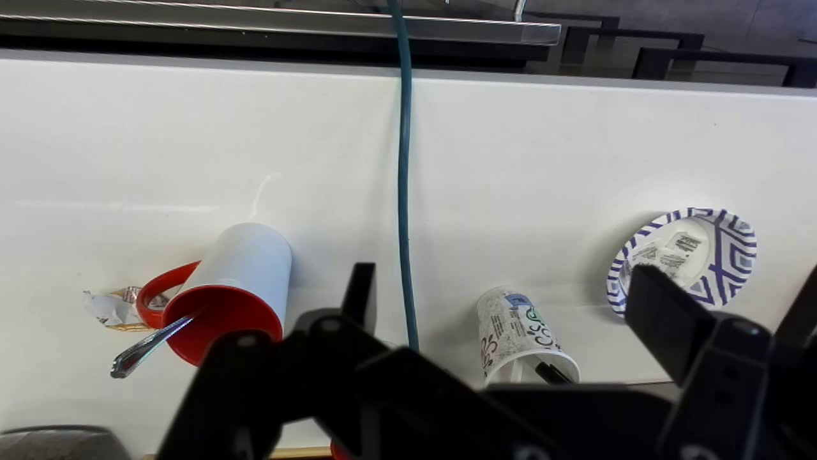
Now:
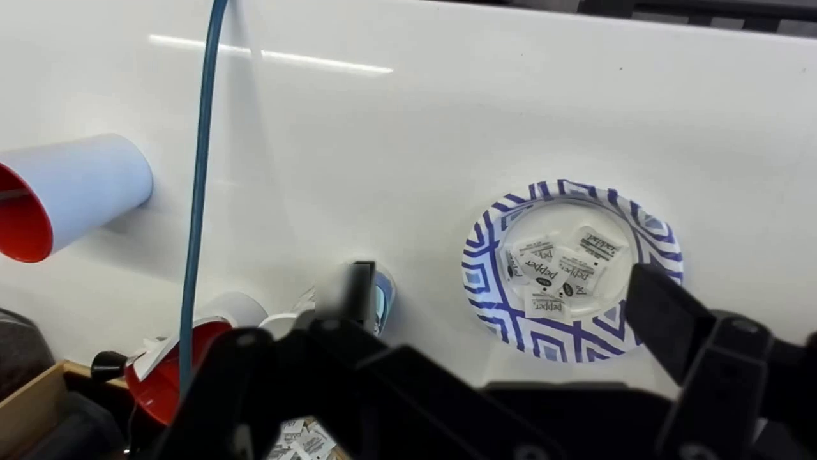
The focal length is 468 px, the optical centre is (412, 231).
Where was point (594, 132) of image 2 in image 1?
[690, 167]
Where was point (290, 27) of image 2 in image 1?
[460, 113]
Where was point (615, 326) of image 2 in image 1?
[704, 295]
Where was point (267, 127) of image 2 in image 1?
[425, 196]
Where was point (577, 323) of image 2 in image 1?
hidden
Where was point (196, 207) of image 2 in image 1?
[406, 281]
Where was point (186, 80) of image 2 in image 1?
[344, 165]
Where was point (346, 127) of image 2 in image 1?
[501, 186]
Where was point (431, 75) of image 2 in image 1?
[577, 141]
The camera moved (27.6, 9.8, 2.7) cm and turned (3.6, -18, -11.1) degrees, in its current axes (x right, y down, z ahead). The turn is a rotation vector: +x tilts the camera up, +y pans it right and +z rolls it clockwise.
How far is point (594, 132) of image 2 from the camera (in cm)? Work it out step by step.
In image 1: (690, 167)
Lens distortion: small
Without the rotation = (690, 167) rotated by (-3.6, 18, 11.1) degrees = (950, 270)
Shift in x = 950 - 594 = 356 px
Pixels from centre = 950 - 412 = 538 px
Depth = (focal length * move right - pixels from centre * move ahead) / shift = (468 * 27.6 - 538 * 2.7) / 356 = (12916.8 - 1452.6) / 356 = 11464.2 / 356 = 32.2 cm
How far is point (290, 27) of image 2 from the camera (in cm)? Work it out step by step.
In image 1: (460, 113)
Lens distortion: small
Without the rotation = (460, 113) rotated by (-3.6, 18, 11.1) degrees = (638, 162)
Shift in x = 638 - 290 = 348 px
Pixels from centre = 638 - 412 = 226 px
Depth = (focal length * move right - pixels from centre * move ahead) / shift = (468 * 27.6 - 226 * 2.7) / 348 = (12916.8 - 610.2) / 348 = 12306.6 / 348 = 35.4 cm
